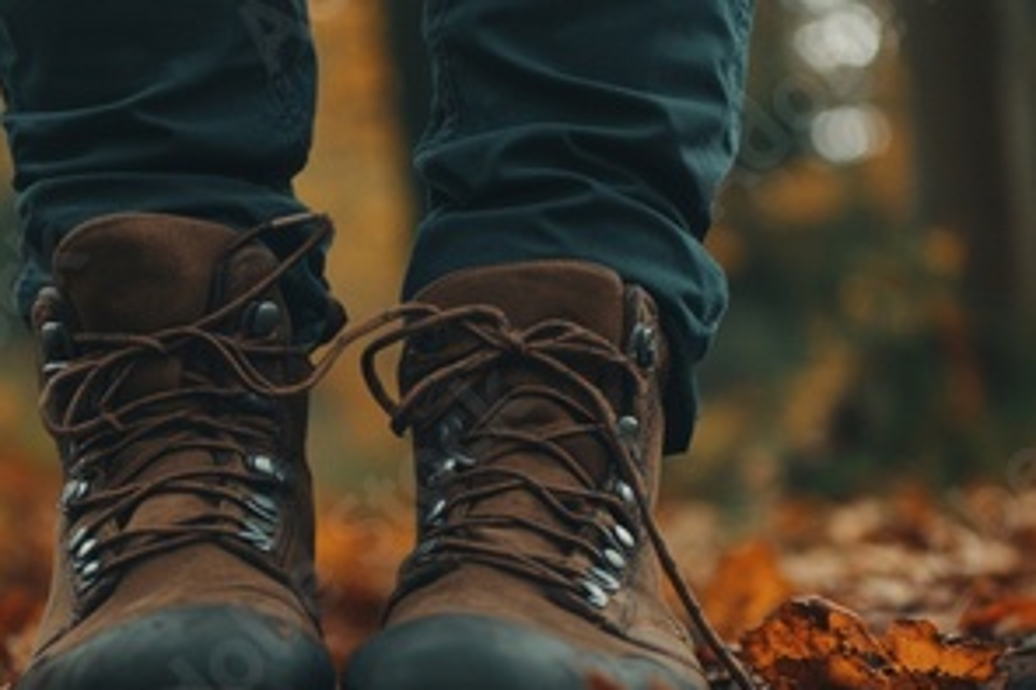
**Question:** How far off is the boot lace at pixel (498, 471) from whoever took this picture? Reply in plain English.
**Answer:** The boot lace at pixel (498, 471) appears at a camera distance of 93.2 cm.

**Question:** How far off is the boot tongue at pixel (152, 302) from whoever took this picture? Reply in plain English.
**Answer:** The boot tongue at pixel (152, 302) appears at a camera distance of 94.7 cm.

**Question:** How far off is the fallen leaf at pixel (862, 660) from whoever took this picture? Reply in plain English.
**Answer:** The fallen leaf at pixel (862, 660) appears at a camera distance of 100.4 cm.

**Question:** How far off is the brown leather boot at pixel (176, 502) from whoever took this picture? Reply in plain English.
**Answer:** The brown leather boot at pixel (176, 502) appears at a camera distance of 93.3 cm.

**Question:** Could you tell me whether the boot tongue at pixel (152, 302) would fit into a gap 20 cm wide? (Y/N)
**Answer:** Y

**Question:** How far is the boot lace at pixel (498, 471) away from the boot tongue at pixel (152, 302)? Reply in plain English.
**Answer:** The straight-line distance between the boot lace at pixel (498, 471) and the boot tongue at pixel (152, 302) is 13.6 cm.

